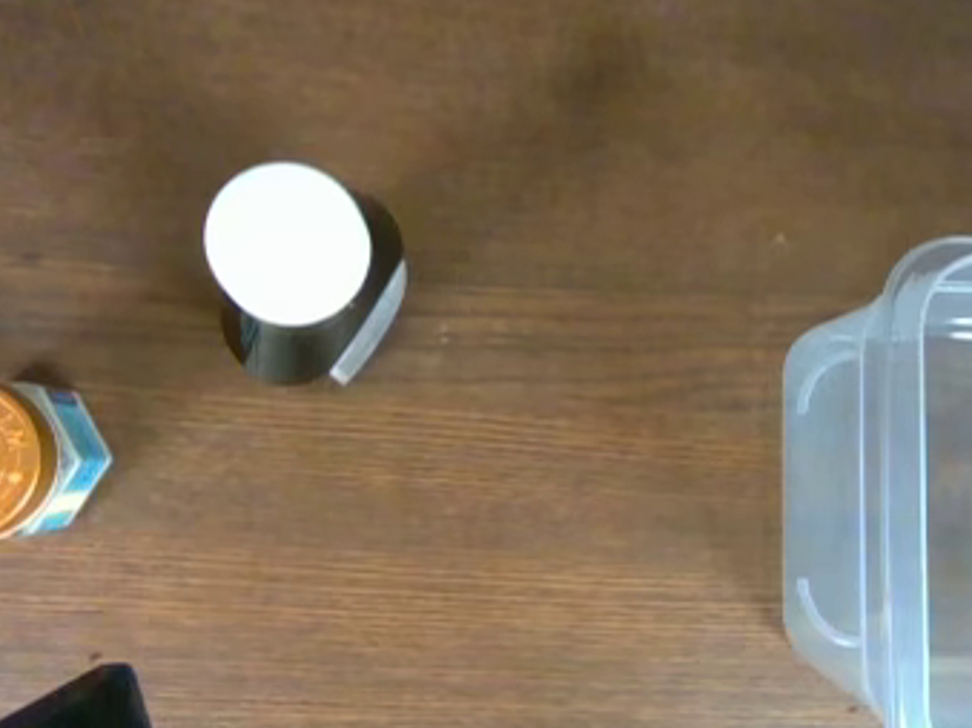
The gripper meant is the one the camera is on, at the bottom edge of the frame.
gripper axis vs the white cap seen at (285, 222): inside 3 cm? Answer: No
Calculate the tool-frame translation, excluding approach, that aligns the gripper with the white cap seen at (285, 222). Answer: Left: 6.1 cm / up: 2.2 cm
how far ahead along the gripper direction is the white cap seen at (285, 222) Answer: 10.2 cm
